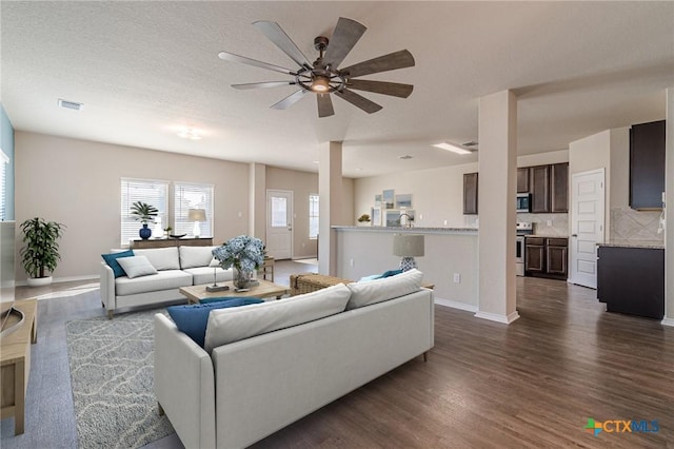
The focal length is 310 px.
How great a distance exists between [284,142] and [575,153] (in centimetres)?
553

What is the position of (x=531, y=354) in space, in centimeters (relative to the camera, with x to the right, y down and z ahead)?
(176, 118, 282)

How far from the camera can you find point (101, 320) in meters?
3.70

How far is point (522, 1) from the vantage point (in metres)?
2.14

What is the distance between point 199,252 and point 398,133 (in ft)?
13.0

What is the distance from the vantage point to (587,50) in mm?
2752

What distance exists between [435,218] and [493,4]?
7.02 m

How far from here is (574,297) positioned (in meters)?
4.83

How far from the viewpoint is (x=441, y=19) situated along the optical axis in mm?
2336

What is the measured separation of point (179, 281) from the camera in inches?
171

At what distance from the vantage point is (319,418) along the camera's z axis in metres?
1.93

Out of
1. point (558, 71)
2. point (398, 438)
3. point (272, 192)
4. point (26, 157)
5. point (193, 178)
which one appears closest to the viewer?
point (398, 438)

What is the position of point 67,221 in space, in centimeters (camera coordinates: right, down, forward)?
(-512, -5, 593)

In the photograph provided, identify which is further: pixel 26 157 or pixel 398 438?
pixel 26 157

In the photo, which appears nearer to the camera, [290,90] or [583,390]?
[583,390]

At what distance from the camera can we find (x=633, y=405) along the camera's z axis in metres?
2.06

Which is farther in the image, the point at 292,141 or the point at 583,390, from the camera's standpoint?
the point at 292,141

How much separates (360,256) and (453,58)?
3.65 meters

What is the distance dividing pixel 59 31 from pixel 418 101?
3604 millimetres

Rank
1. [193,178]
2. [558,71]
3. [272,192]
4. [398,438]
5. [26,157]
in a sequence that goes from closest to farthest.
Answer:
1. [398,438]
2. [558,71]
3. [26,157]
4. [193,178]
5. [272,192]

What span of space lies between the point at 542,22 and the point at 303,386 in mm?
3067

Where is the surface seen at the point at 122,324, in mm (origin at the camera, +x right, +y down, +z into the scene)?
(-2482, 1153, 3605)

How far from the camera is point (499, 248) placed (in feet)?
12.0
